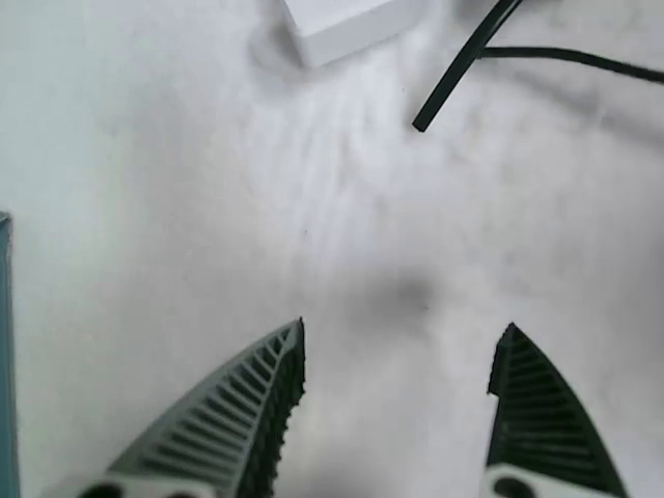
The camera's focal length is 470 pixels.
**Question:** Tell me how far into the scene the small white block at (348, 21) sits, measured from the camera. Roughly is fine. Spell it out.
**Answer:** Fifteen centimetres

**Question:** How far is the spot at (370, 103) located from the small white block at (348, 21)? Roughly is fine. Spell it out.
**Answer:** Three centimetres

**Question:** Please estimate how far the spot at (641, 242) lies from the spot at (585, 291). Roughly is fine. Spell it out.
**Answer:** Two centimetres

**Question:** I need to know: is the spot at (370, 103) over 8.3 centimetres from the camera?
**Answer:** Yep

